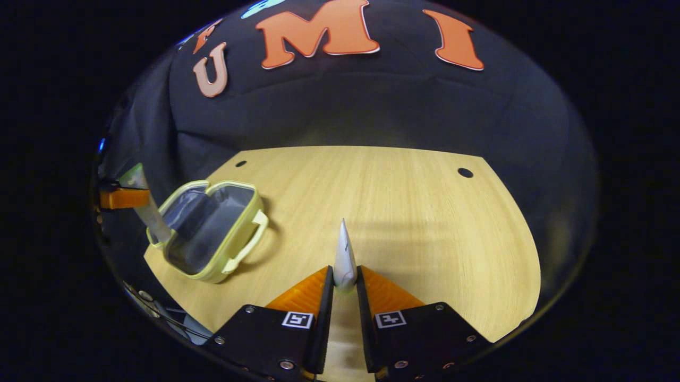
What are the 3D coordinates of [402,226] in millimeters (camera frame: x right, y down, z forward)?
(121, 67, 312)

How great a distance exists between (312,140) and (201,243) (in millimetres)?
528

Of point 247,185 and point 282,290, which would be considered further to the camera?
point 247,185

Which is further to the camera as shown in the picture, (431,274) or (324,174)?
(324,174)

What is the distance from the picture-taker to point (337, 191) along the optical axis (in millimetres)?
418

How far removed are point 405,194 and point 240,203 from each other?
0.413m

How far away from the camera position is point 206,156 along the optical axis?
59.6 centimetres

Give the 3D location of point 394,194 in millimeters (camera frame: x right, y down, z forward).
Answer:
(127, -4, 382)

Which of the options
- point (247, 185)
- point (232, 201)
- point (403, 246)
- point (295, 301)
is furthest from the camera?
point (232, 201)

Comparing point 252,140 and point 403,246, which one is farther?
point 252,140

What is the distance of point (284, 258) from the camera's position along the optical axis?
0.287 m

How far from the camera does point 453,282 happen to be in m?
0.200

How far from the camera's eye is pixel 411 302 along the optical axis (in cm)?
7.7

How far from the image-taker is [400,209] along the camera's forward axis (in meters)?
0.344

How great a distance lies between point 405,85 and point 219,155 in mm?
802

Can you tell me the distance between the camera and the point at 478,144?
0.415 meters

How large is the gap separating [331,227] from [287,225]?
0.321 feet

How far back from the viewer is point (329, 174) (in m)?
0.477

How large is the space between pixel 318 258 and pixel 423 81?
554 millimetres

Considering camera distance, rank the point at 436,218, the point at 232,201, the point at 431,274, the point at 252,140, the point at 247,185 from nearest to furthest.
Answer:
the point at 431,274 < the point at 436,218 < the point at 247,185 < the point at 232,201 < the point at 252,140

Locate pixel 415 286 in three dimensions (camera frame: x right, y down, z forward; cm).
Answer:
(11.9, 16.3, 21.4)

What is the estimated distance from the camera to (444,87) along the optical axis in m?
0.313

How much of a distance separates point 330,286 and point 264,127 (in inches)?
26.31
